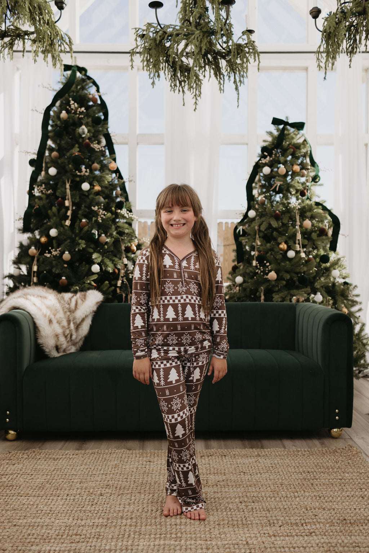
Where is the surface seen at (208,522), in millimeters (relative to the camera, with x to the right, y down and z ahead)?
(97, 994, 1819)

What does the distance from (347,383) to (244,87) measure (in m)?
3.72

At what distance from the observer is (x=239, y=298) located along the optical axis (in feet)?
13.3

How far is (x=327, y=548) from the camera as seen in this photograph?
1652mm

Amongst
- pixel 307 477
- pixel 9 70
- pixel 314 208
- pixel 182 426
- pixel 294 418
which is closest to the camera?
pixel 182 426

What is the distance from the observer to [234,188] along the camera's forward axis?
5172 mm

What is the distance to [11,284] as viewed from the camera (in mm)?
4602

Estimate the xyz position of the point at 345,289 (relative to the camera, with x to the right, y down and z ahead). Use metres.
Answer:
(1.41, 0.11, 3.96)

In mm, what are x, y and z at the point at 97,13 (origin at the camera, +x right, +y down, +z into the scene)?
(-990, -2992, 5133)

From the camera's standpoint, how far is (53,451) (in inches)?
101

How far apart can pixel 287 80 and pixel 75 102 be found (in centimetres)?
259

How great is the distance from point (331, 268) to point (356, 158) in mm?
1503

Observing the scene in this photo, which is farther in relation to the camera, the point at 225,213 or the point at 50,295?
the point at 225,213

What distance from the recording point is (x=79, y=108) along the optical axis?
13.1 feet

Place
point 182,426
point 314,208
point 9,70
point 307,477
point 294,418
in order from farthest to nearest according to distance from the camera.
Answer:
point 9,70
point 314,208
point 294,418
point 307,477
point 182,426

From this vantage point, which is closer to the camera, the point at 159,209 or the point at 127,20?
the point at 159,209

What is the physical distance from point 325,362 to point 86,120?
282cm

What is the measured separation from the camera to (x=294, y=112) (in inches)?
206

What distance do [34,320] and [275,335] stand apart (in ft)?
5.74

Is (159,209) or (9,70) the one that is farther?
(9,70)

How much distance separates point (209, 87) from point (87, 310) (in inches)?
113

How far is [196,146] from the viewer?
479cm

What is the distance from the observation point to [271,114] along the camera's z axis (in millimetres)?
5230
